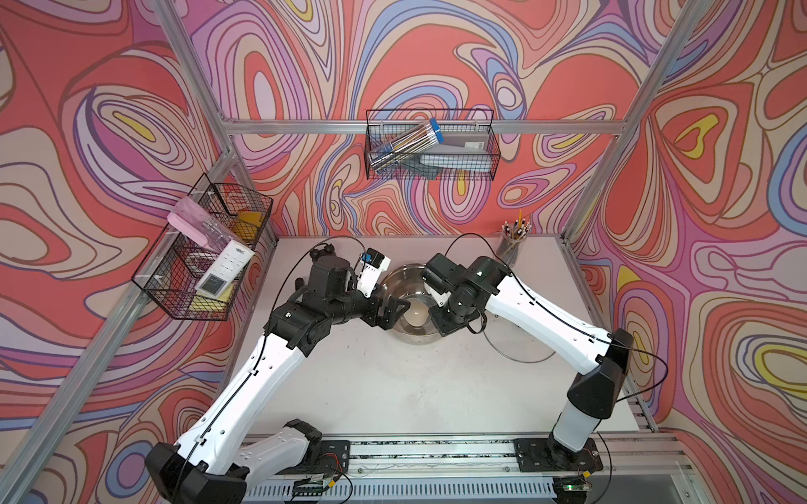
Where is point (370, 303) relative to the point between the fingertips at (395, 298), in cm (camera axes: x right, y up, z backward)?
-4.7, -0.1, 9.3
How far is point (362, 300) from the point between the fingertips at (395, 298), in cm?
11.5
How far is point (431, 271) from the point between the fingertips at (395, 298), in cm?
14.2
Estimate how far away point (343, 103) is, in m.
0.888
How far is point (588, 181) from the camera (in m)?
1.080
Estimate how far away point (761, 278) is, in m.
0.581
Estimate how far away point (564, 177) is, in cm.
107.5
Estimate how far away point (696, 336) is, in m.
0.705
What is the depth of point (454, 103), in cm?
89.1
